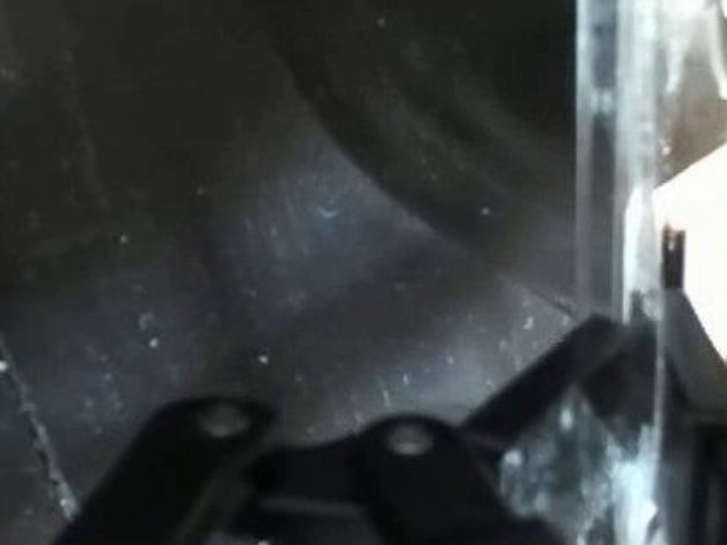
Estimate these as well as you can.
Input: I'm checking: the spot at pixel 223,425 further than 20 centimeters from the camera?
Output: no
Input: distance from camera to the spot at pixel 297,261? No need to be exact.
Output: about 19 centimeters
Input: What's the camera's distance to the spot at pixel 242,42? No need to be exact.
Output: about 18 centimeters
Input: Distance of the spot at pixel 247,468 from the lens? No need to be exact.
Output: about 12 centimeters
Input: Can you tell how far the spot at pixel 430,19 is from the camera? No need to be exact.
Output: about 20 centimeters
Input: How far apart, point to point, are the spot at pixel 337,376 and the spot at pixel 537,169? No need to be exact.
Output: about 5 centimeters
Input: Depth estimate for the spot at pixel 537,169, please. No need to be exact.
Output: about 22 centimeters
Input: Distance of the spot at pixel 242,42 relative to the spot at pixel 297,261? No need to be exact.
Output: about 3 centimeters
